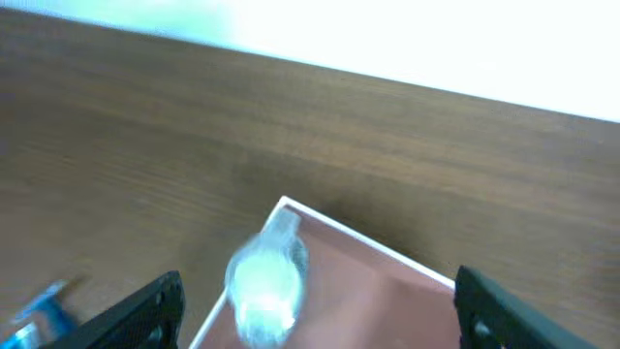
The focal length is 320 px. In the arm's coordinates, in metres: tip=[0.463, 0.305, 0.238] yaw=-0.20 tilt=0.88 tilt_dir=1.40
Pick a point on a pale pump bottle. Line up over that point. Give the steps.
Pale pump bottle: pixel (263, 285)
Going straight down, the gripper lands at: (316, 314)
Gap right in the image ≈ -0.025 m
Gap up in the image ≈ 0.009 m
Image right, in the arm's axes = (cos(yaw), sin(yaw)) = (cos(-0.20), sin(-0.20)) = (0.980, -0.199)
Image up, in the arm's axes = (-sin(yaw), cos(yaw)) = (0.199, 0.980)
Move = gap right · image right + gap up · image up = -0.025 · (0.980, -0.199) + 0.009 · (0.199, 0.980) = (-0.023, 0.014) m
Target = tip + move = (0.463, 0.305) + (-0.023, 0.014) = (0.440, 0.319) m
Distance to move = √((-0.023)² + 0.014²) = 0.027 m
Lined up to begin with (within 0.02 m)? 0.027 ≥ 0.02, so no
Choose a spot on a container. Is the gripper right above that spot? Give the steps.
Container: pixel (388, 310)
Going straight down, the gripper lands at: (316, 314)
Gap right in the image ≈ 0.072 m
Gap up in the image ≈ 0.003 m
Image right, in the arm's axes = (cos(yaw), sin(yaw)) = (cos(-0.20), sin(-0.20)) = (0.980, -0.199)
Image up, in the arm's axes = (-sin(yaw), cos(yaw)) = (0.199, 0.980)
Move = gap right · image right + gap up · image up = 0.072 · (0.980, -0.199) + 0.003 · (0.199, 0.980) = (0.071, -0.011) m
Target = tip + move = (0.463, 0.305) + (0.071, -0.011) = (0.534, 0.294) m
Distance to move = √(0.071² + (-0.011)²) = 0.072 m
Lined up (within 0.02 m)? 0.072 ≥ 0.02, so no
